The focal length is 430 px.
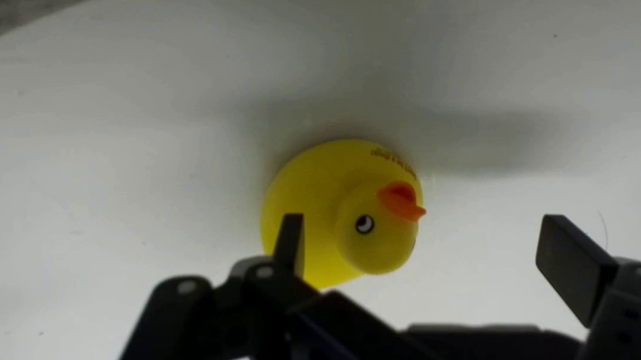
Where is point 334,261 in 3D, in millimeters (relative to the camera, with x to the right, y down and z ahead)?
(6, 32, 171)

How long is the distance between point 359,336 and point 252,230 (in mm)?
123

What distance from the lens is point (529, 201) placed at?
8.13 inches

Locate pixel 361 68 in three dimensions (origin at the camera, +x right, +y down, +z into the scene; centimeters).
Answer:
(1.6, -4.3, 16.8)

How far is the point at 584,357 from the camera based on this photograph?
7.5 cm

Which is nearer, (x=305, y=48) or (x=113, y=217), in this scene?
(x=305, y=48)

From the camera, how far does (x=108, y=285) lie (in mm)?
207

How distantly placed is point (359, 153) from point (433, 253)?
0.252ft

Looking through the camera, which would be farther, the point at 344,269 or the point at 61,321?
the point at 61,321

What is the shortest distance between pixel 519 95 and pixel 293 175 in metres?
0.099

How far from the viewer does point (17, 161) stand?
0.171 m

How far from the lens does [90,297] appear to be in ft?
0.683

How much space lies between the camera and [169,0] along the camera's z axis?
0.147 meters

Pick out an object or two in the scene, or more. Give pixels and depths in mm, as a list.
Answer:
- duck [335,196]: 166 mm

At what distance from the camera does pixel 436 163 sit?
0.642 ft

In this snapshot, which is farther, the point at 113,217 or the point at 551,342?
the point at 113,217

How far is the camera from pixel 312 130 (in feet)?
0.599
